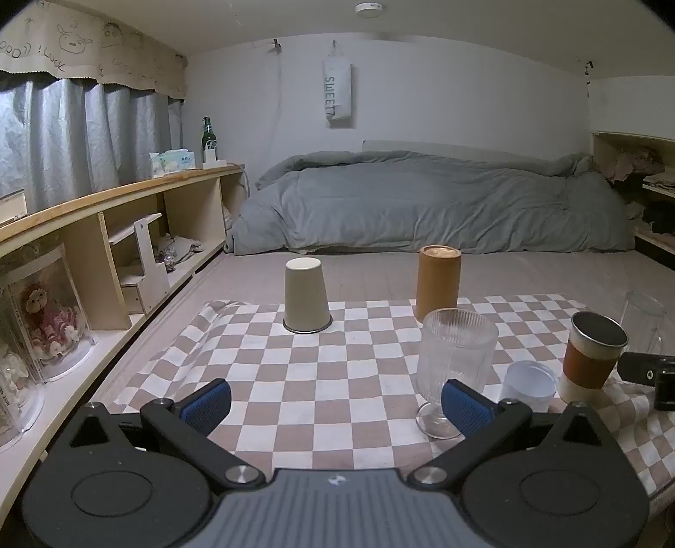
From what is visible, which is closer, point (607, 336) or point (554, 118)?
point (607, 336)

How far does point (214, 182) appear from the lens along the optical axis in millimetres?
1113

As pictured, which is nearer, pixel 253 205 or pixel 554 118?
pixel 253 205

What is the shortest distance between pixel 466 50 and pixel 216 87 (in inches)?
48.86

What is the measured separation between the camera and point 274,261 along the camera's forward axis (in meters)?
1.035

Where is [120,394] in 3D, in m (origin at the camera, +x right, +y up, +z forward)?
(-0.322, -0.169, 0.366)

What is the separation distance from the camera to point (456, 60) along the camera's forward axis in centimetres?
124.5

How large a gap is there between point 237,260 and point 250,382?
2.381 feet

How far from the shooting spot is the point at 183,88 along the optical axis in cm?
125.7

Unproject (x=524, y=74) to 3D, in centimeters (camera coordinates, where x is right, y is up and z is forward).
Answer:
(98.6, 110.3, 124.3)

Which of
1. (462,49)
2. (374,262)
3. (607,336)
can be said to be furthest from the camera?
(462,49)

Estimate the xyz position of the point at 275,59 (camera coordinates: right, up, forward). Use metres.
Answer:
(-0.289, 1.029, 1.246)

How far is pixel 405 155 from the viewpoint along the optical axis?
136.4 centimetres

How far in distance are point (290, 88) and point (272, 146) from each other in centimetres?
29.8

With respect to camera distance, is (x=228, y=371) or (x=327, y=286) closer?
(x=228, y=371)

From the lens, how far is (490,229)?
44.87 inches

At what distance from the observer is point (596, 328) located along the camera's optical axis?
12.05 inches

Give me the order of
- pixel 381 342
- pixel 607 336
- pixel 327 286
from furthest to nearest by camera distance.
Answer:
1. pixel 327 286
2. pixel 381 342
3. pixel 607 336

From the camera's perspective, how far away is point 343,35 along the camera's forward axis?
3.964 feet

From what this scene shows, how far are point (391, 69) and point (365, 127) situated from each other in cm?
33.4

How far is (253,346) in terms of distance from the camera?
0.463 metres

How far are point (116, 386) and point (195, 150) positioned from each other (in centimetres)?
128.8

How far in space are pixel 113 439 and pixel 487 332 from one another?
0.965 feet
